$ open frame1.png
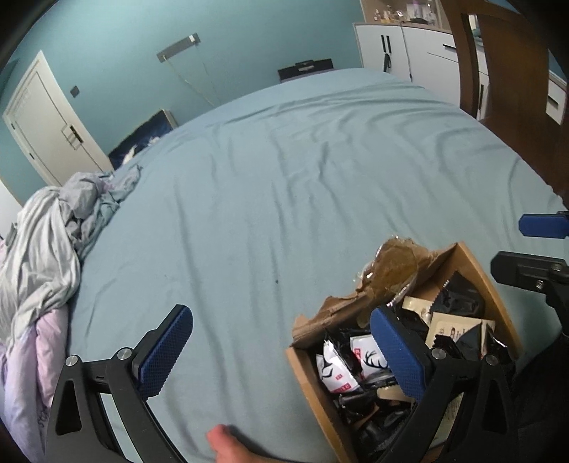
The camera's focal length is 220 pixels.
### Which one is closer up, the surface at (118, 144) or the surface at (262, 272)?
surface at (262, 272)

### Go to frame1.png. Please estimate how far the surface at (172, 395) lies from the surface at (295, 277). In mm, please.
226

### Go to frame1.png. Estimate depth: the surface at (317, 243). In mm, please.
278

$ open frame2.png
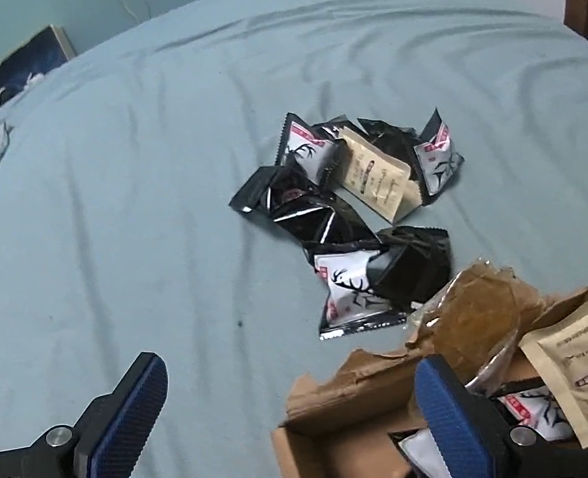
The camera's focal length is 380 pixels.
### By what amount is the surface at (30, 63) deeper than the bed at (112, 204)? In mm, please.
909

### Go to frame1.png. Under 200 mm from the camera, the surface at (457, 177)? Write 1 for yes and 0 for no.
0

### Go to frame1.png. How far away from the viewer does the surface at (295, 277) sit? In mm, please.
260

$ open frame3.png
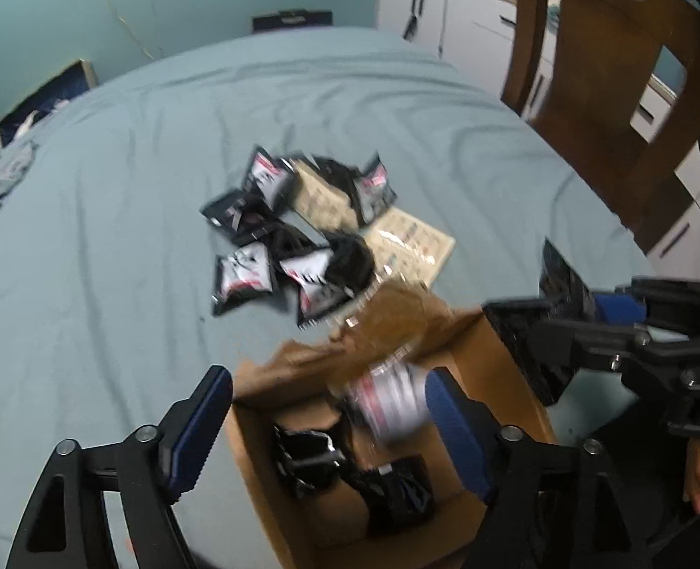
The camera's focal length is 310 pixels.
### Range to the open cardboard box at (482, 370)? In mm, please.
206

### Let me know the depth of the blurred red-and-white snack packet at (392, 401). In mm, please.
170

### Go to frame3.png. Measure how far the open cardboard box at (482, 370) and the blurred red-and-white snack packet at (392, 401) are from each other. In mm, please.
81

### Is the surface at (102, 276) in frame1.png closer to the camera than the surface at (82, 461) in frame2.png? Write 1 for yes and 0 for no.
0

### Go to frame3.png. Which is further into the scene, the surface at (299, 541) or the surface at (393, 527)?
surface at (393, 527)

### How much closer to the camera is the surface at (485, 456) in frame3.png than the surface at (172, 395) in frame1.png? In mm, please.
139

